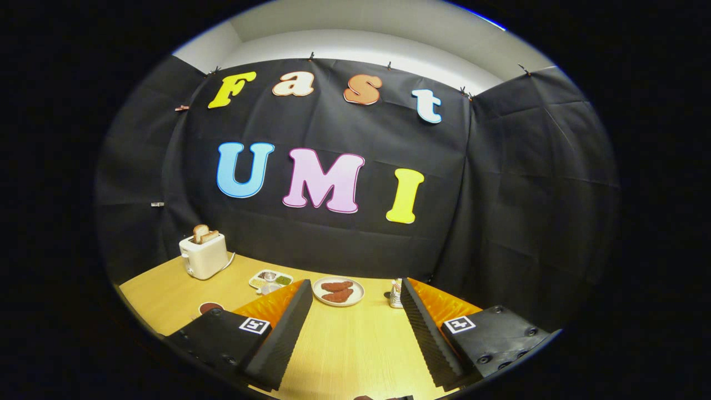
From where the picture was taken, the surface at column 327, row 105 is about 76cm away.
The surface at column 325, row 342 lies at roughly 36cm from the camera.
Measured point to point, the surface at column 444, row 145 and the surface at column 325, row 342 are 110cm apart.
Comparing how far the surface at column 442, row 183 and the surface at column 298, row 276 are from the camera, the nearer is the surface at column 298, row 276.
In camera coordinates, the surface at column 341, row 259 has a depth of 84cm.
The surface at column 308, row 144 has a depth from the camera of 77cm.
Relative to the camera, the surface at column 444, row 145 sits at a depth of 85cm.
